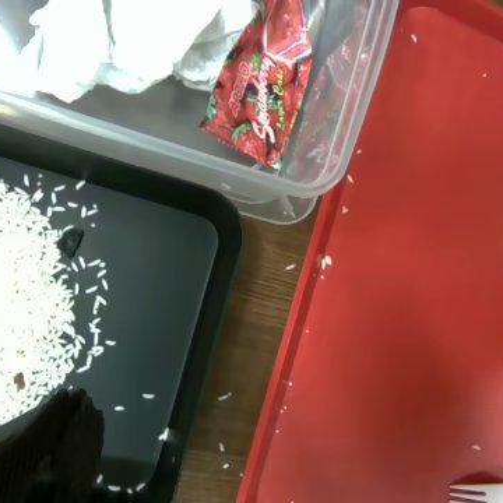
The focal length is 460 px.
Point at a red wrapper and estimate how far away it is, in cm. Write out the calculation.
Location: (263, 77)
Opposite edges: (223, 64), (303, 89)
Size in pixels = sqrt((303 - 223)^2 + (89 - 64)^2) = 84 px
Physical size: about 5.1 cm
Distance = focal length * physical size / size in pixels = 460 * 5.1 / 84 = 27.9 cm
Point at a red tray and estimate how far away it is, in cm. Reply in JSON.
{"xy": [495, 229], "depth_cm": 33.7}
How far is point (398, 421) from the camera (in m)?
0.308
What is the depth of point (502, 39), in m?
0.342
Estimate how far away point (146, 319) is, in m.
0.263
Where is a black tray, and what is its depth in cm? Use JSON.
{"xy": [166, 236], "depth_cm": 26.8}
